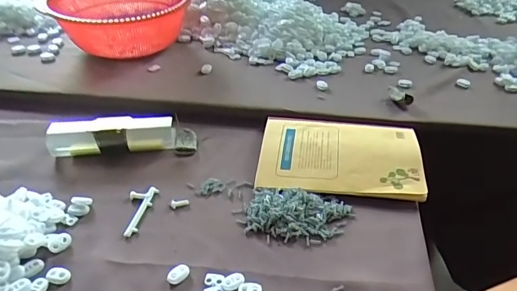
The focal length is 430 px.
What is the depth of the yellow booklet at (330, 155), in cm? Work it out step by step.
Edge pixels: (259, 152), (423, 167)
Real size: about 21.5 cm
Size in pixels = sqrt((423 - 259)^2 + (167 - 152)^2) = 165 px
Depth = focal length * real size / size in pixels = 430 * 21.5 / 165 = 56.0 cm
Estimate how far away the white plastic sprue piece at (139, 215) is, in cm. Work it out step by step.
Edge pixels: (153, 186), (125, 238)
Real size: about 6.6 cm
Size in pixels = sqrt((153 - 125)^2 + (238 - 186)^2) = 59 px
Depth = focal length * real size / size in pixels = 430 * 6.6 / 59 = 48.1 cm
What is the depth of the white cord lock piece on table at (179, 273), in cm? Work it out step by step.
Edge pixels: (167, 281), (189, 267)
Real size: about 2.5 cm
Size in pixels = sqrt((189 - 167)^2 + (281 - 267)^2) = 26 px
Depth = focal length * real size / size in pixels = 430 * 2.5 / 26 = 41.3 cm
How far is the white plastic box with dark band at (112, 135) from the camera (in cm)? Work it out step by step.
Edge pixels: (45, 138), (196, 135)
Real size: about 19.8 cm
Size in pixels = sqrt((196 - 45)^2 + (138 - 135)^2) = 151 px
Depth = focal length * real size / size in pixels = 430 * 19.8 / 151 = 56.4 cm
